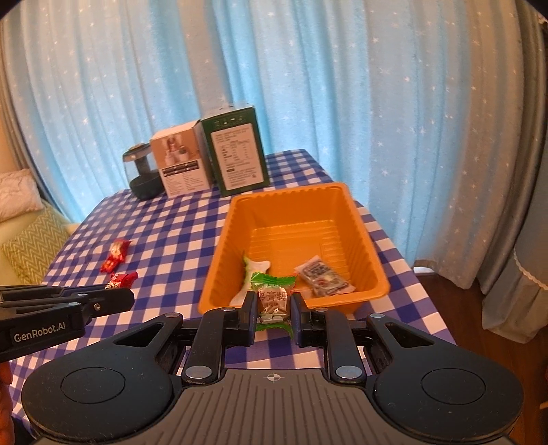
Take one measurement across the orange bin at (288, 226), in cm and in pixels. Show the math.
True span ≈ 21.9 cm
Edges: (216, 248), (374, 247)
Apparent span = √((374 − 216)² + (248 − 247)²) = 158 px
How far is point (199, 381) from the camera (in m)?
0.053
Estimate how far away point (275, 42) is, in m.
0.633
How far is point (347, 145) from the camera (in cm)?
85.3
